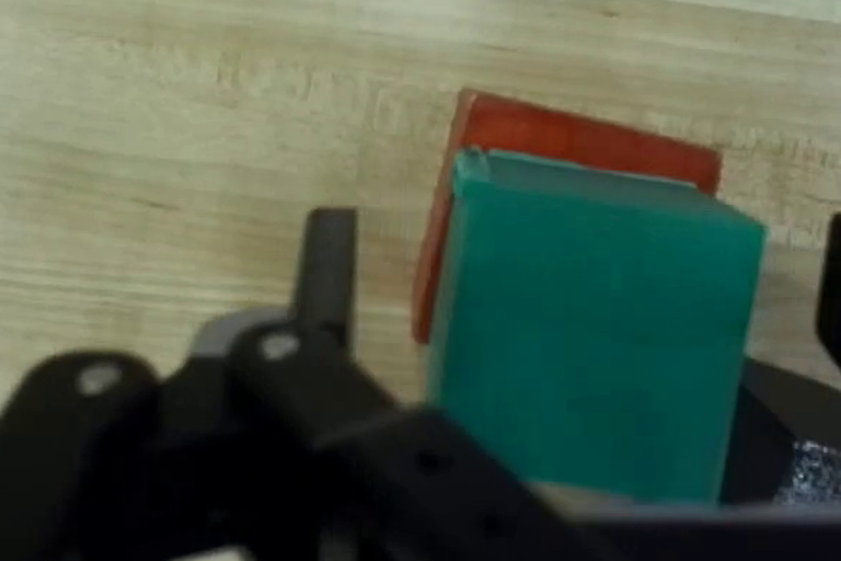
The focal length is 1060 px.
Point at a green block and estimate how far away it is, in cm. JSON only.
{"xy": [597, 326], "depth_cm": 16.4}
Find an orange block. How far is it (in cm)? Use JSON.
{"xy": [583, 136], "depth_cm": 20.1}
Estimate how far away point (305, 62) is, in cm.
25.3
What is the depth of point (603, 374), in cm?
16.4
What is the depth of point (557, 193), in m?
0.167
